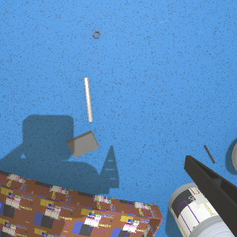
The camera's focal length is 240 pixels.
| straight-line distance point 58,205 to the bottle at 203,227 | 21.2cm |
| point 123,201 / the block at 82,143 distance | 11.7cm |
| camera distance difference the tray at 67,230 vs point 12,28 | 8.5cm |
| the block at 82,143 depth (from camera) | 31.6cm |
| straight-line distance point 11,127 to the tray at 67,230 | 19.2cm |
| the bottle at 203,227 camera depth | 27.2cm |
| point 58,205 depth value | 34.8cm |
